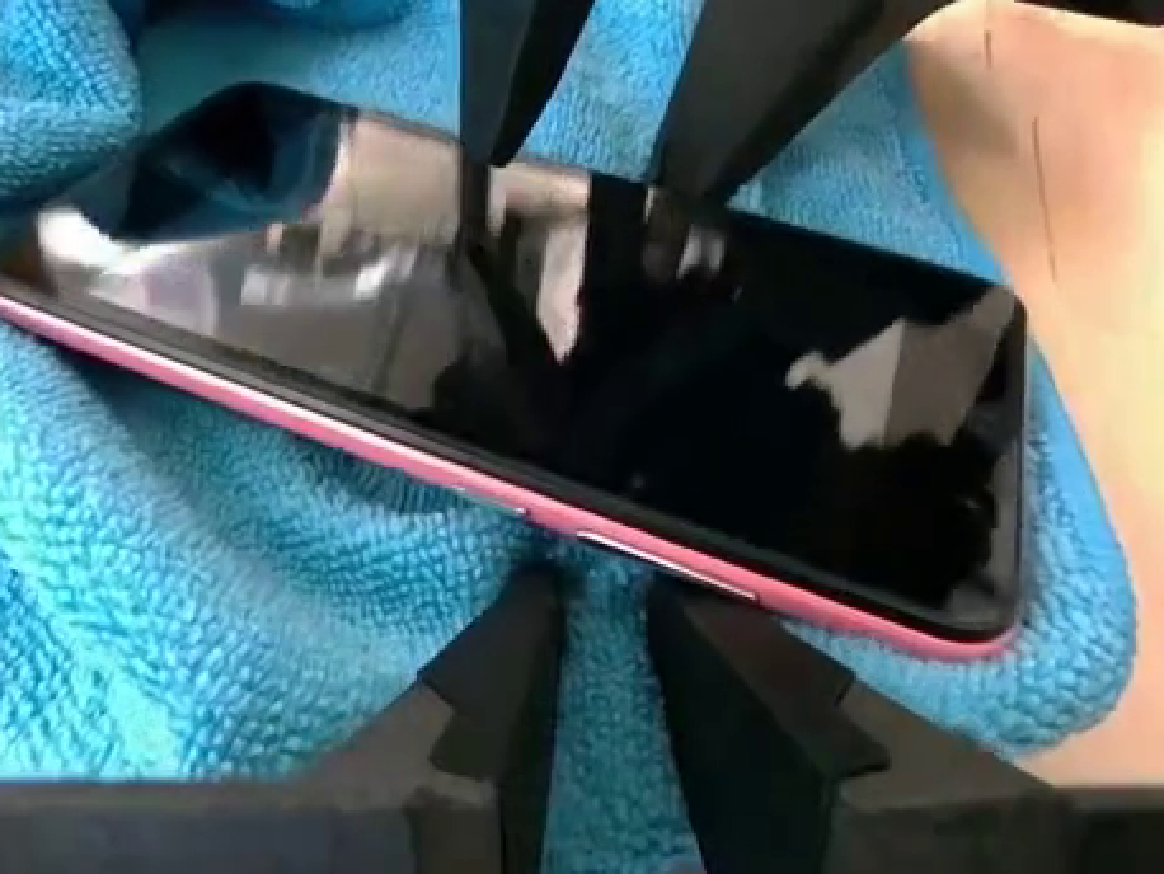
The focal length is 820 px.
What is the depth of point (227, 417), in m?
0.110
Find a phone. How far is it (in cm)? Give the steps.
Position in the image: (715, 384)
Opposite edges: (50, 205), (1019, 486)
Span in pixels = sqrt((1019 - 50)^2 + (486 - 205)^2) = 1009 px
Real span: about 13.5 cm
Depth = focal length * real span / span in pixels = 820 * 13.5 / 1009 = 11.0 cm
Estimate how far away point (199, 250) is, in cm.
11.3
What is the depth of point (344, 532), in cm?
10.2
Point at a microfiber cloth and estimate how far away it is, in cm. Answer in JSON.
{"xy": [133, 593], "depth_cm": 8.9}
